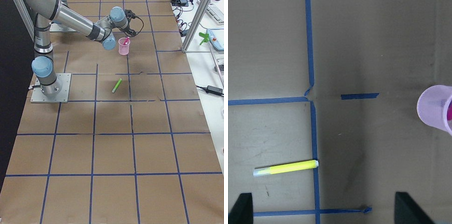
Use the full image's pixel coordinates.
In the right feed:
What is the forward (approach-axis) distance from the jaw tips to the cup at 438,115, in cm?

around 22.0 centimeters

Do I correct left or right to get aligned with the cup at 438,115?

right

